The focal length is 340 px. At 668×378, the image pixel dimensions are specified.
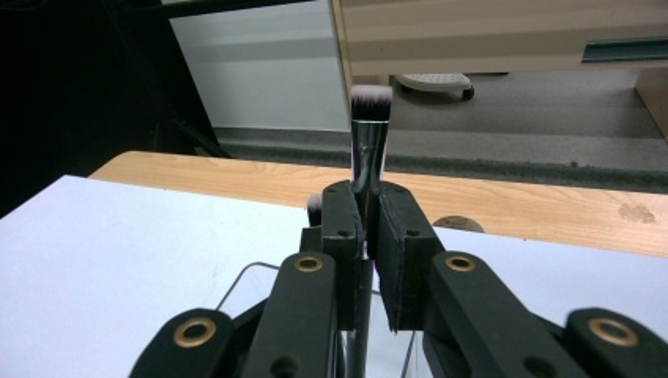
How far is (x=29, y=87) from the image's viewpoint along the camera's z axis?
1.073 meters

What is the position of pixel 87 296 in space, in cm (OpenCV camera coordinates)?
(-22.5, 9.9, 31.2)

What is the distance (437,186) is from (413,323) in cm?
30.8

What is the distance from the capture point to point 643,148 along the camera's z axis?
1.216 metres

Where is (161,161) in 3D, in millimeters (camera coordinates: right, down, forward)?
(-265, -42, 526)

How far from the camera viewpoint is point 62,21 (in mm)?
1128

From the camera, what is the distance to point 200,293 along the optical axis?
29.2 centimetres

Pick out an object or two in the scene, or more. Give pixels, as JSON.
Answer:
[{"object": "brush", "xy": [367, 137]}]

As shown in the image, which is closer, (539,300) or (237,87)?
(539,300)

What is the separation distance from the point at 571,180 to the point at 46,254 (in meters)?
1.387

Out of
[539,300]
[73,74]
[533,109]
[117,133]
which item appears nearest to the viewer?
[539,300]

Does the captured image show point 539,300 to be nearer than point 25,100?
Yes

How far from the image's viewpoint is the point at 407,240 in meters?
0.076

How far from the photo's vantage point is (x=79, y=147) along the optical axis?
1.226 metres

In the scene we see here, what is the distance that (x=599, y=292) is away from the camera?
0.760 ft

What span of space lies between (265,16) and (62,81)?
2.422 feet

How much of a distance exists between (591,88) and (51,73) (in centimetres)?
217.5

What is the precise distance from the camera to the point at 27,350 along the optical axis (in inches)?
10.97
